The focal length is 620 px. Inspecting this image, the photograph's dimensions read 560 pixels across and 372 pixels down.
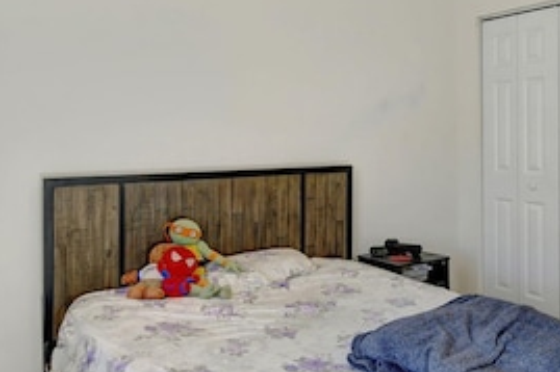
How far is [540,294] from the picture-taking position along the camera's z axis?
3.91 metres

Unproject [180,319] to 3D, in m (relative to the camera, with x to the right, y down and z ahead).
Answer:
(-0.39, 0.52, 2.58)

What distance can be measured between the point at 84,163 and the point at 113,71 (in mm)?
472

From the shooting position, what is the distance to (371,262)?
3.82 m

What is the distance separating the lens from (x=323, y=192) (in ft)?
12.3

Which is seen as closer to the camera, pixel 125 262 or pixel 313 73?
pixel 125 262

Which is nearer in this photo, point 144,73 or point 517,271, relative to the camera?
point 144,73

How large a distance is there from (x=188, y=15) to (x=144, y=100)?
0.52m

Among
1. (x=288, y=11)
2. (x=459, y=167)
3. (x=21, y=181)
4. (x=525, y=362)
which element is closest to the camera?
(x=525, y=362)

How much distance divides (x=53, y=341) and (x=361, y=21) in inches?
99.1

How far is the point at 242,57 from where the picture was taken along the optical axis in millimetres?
3470

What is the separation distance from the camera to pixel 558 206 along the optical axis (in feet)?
12.2

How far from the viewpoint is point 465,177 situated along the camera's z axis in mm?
4353

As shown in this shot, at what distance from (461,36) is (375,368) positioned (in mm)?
3039

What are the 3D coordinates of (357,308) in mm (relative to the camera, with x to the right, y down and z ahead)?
(332, 505, 2670)

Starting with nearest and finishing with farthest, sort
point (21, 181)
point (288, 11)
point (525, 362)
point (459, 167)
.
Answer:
point (525, 362), point (21, 181), point (288, 11), point (459, 167)

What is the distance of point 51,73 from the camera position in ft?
9.70

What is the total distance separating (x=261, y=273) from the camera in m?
3.12

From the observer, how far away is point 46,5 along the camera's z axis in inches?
115

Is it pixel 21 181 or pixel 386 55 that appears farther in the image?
pixel 386 55

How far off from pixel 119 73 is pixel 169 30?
1.17 ft

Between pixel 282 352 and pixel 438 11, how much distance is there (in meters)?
2.93

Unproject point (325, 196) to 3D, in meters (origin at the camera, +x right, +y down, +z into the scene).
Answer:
(0.29, 0.05, 3.77)
